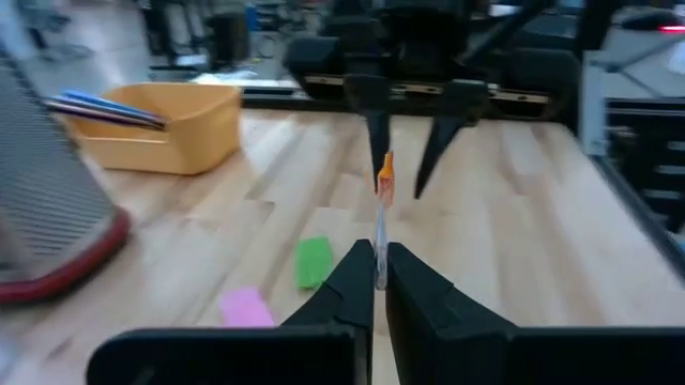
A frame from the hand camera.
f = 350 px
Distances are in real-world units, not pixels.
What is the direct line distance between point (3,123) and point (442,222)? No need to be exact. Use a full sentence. Going straight from point (3,123) to point (442,222) covers 36 cm.
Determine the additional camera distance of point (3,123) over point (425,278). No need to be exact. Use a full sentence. Measured from the camera, point (3,123) sits behind point (425,278) by 16 cm.
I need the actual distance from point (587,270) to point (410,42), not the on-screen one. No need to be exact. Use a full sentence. The estimated distance from point (410,42) to point (587,270) is 23 cm.
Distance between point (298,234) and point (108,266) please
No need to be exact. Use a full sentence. Point (298,234) and point (108,266) sit about 17 cm from each other.
